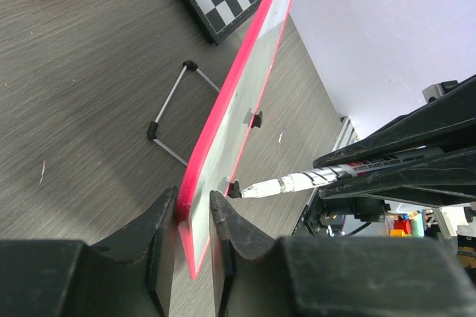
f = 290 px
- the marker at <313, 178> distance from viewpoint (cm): 15
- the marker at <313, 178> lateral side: right
